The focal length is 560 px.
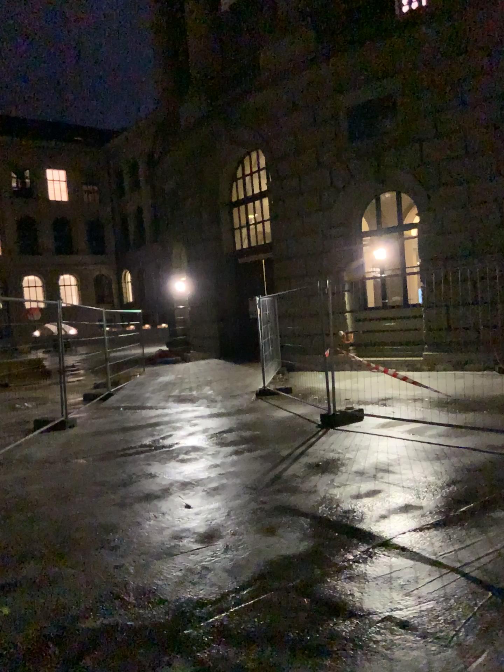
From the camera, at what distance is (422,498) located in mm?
4395

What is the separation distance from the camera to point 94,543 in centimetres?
387

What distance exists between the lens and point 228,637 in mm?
2668

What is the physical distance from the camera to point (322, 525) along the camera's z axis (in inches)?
157

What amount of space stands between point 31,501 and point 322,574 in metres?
2.87

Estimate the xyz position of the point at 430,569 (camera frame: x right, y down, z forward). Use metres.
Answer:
(1.04, 1.39, 3.23)

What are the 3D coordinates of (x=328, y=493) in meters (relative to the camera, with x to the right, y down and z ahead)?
(0.64, 1.37, 4.66)

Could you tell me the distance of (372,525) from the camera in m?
3.93

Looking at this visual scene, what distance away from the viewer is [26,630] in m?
2.81

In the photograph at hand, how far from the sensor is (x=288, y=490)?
478cm

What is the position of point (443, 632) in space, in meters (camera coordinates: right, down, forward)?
(0.89, 1.41, 2.60)

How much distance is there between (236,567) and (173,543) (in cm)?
60

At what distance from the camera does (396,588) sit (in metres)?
3.02

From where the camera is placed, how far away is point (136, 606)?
9.78 feet
